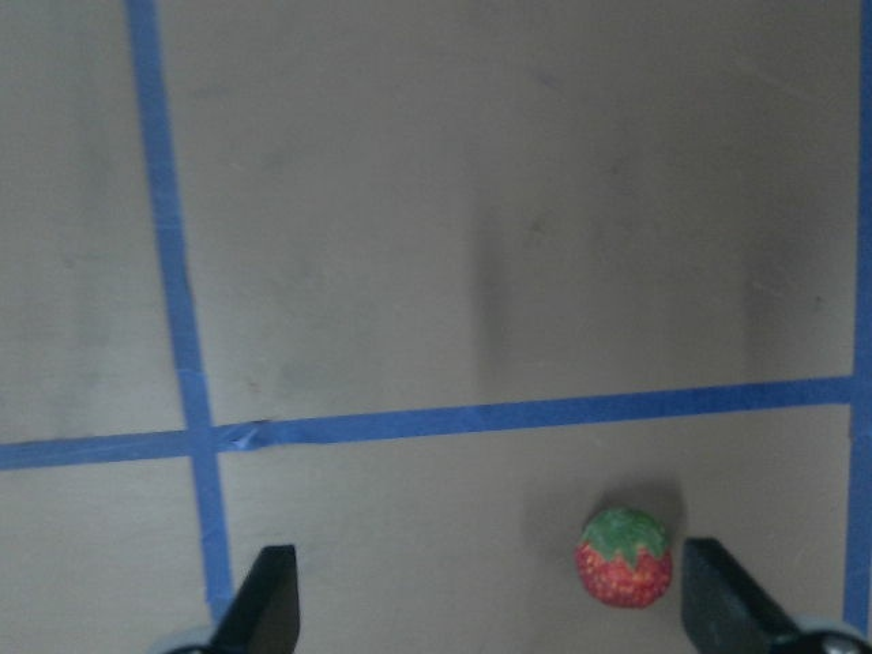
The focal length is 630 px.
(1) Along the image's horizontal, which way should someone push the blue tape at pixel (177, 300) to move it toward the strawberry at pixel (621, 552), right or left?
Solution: right
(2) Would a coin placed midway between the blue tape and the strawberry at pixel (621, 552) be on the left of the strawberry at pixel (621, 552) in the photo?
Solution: yes
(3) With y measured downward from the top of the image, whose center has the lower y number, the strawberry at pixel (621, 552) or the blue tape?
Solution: the blue tape
